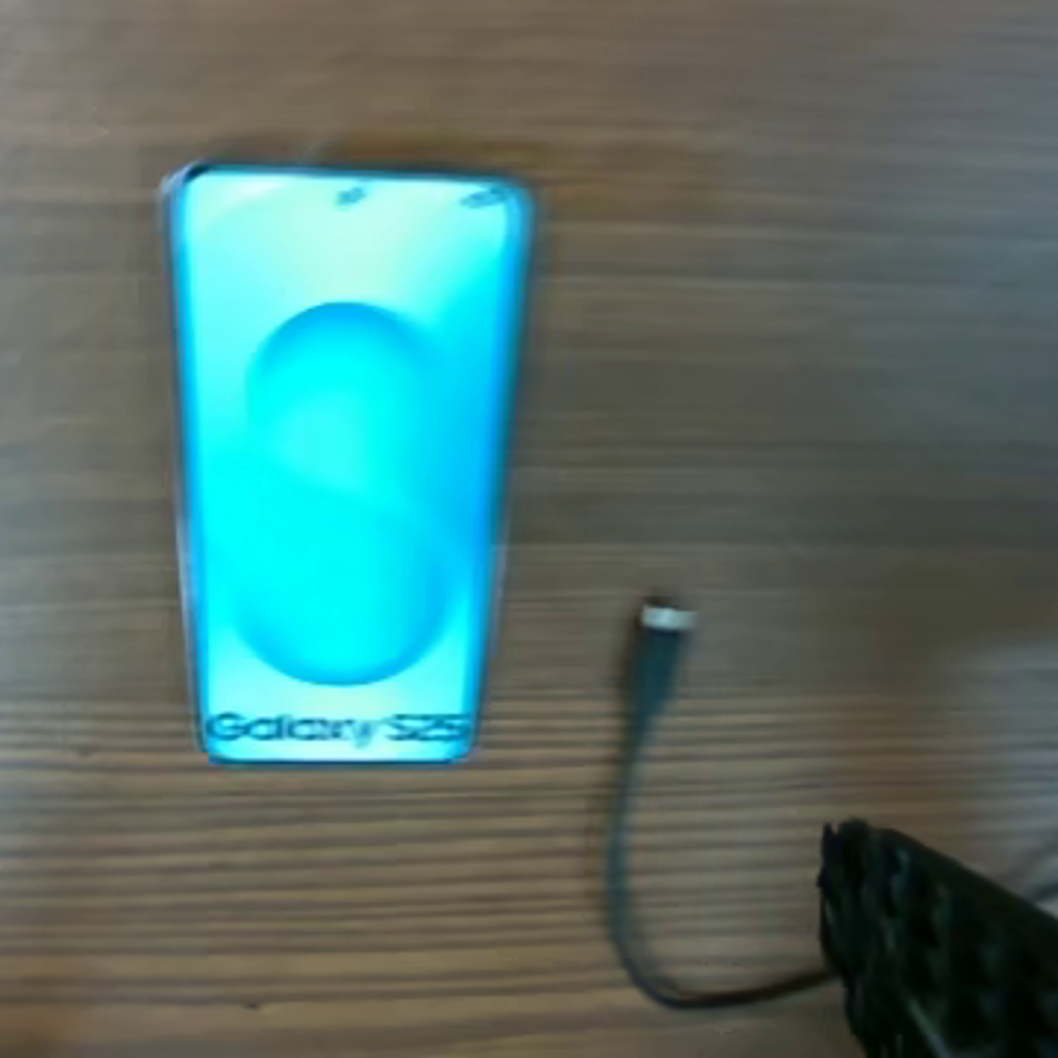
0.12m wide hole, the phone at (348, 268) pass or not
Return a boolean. true
